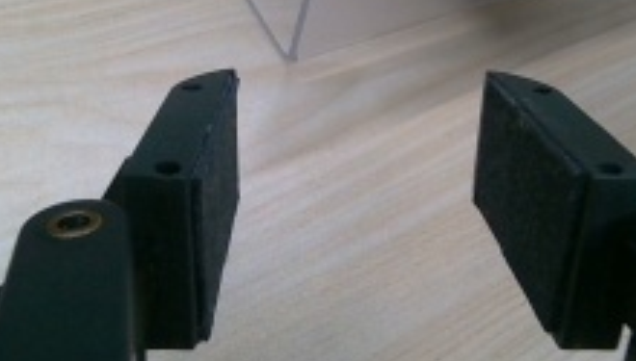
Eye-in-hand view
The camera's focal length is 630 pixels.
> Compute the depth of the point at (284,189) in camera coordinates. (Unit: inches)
6.5 inches
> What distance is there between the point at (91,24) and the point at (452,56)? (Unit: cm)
11.3 centimetres
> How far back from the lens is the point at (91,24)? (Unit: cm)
17.7 centimetres
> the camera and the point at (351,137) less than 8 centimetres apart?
nope
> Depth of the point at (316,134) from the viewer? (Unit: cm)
17.5 centimetres
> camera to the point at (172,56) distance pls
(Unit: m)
0.178 metres
